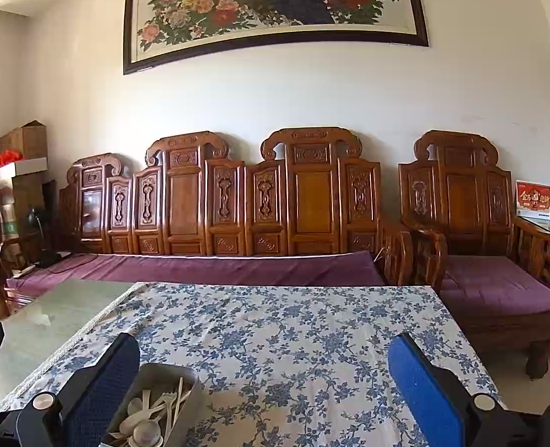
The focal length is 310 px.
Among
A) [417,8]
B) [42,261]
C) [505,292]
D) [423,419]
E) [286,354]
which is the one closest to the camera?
[423,419]

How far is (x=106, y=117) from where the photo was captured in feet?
5.71

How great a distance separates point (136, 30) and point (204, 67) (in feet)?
1.99

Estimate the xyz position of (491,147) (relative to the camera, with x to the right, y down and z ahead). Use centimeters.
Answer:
(120.6, -45.3, 136.8)

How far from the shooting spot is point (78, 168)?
71.25 inches

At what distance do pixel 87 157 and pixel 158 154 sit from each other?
626mm

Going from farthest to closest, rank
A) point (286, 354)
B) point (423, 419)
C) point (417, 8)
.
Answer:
point (417, 8) → point (286, 354) → point (423, 419)

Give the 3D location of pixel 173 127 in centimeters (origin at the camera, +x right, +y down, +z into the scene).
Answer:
(-59.0, -57.5, 169.4)

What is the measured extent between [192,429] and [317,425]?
8.01 inches

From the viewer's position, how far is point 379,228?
4.848ft

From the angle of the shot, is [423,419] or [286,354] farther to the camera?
[286,354]

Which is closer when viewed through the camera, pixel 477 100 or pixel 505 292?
pixel 505 292

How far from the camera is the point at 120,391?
0.274 ft

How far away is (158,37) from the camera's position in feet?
5.13

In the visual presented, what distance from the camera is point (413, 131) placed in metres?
1.48

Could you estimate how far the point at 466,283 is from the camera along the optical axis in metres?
1.03

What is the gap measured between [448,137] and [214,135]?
127.2 cm

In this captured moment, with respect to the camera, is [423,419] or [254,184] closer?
[423,419]

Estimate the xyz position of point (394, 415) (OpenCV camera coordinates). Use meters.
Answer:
(0.203, 0.314, 0.411)

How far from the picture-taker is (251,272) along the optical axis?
1.35m

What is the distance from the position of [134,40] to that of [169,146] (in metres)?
0.81

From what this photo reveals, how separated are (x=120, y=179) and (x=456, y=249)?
6.590 feet

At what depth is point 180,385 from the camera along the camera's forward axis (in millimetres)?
482
